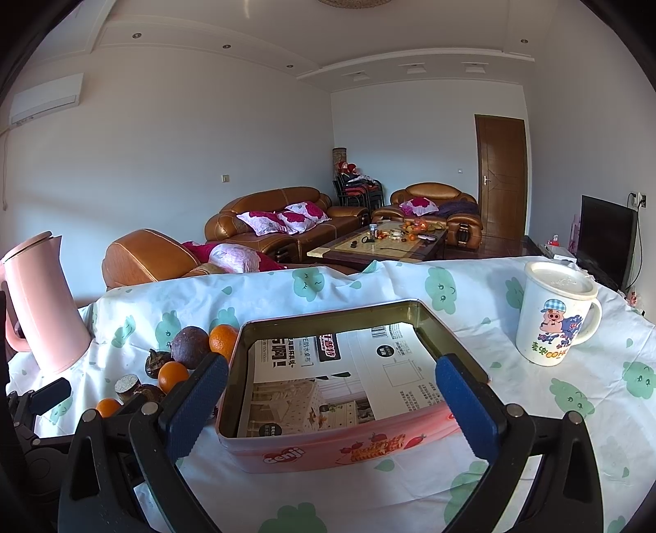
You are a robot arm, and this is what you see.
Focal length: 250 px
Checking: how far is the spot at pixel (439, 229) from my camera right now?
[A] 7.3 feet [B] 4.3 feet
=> [A] 7.3 feet
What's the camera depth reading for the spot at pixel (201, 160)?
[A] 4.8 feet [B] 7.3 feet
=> [B] 7.3 feet
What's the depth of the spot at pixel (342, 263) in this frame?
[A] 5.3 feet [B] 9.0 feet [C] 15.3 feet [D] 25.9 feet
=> [A] 5.3 feet
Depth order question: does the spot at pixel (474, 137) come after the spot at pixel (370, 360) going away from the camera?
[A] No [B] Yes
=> [B] Yes
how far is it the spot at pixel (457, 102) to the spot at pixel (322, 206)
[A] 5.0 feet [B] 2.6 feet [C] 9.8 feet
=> [C] 9.8 feet
